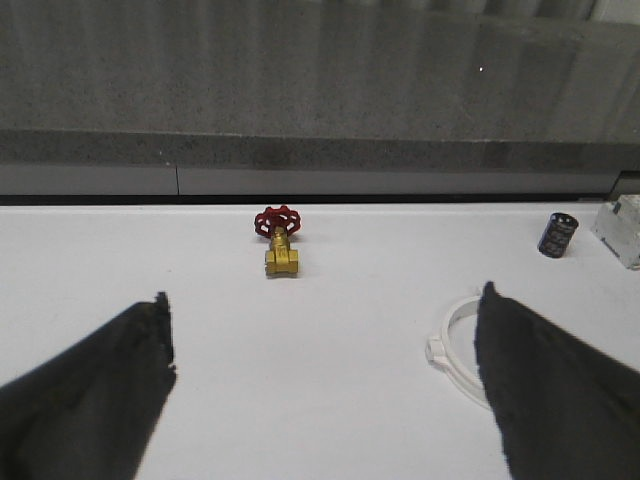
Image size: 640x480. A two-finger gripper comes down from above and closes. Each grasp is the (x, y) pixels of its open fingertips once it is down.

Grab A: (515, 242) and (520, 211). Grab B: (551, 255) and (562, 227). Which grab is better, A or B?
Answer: B

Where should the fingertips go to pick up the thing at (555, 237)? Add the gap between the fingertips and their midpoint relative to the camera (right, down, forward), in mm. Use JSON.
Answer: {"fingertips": [[523, 229], [588, 251]], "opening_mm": 72, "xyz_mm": [274, 26, 577]}

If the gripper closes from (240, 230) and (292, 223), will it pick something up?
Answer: No

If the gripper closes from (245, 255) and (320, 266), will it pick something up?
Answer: Yes

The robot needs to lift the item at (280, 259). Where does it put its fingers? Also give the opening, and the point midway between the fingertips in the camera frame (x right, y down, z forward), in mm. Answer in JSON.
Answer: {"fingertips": [[250, 257], [311, 228]], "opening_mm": 85, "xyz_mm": [-42, 27, 536]}

